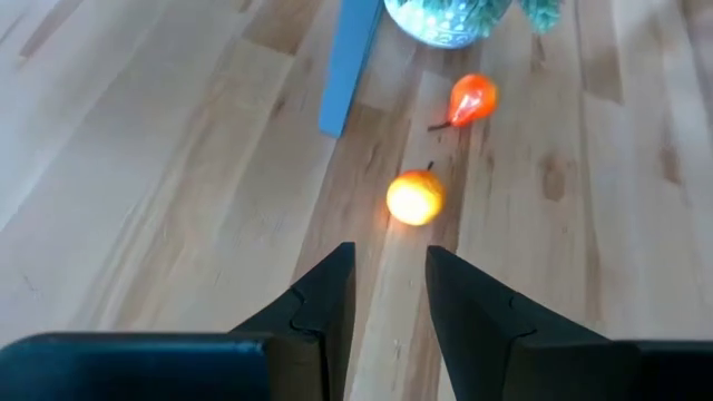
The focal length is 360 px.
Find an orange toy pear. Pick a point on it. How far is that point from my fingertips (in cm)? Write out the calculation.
Where the fingertips would meet: pixel (392, 266), depth: about 11.0 cm
Orange toy pear: pixel (474, 94), depth: about 23.4 cm
Forward = object depth - fingertip depth = 23.4 - 11.0 = 12.4 cm
Right of the fingertips: about 6.5 cm
Down from the fingertips: about -9.0 cm
Distance = sqrt(forward^2 + right^2 + down^2) = sqrt(12.4^2 + 6.5^2 + (-9.0)^2) = 16.6 cm
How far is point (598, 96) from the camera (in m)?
0.300
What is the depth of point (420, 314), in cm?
19.7
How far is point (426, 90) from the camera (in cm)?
26.1
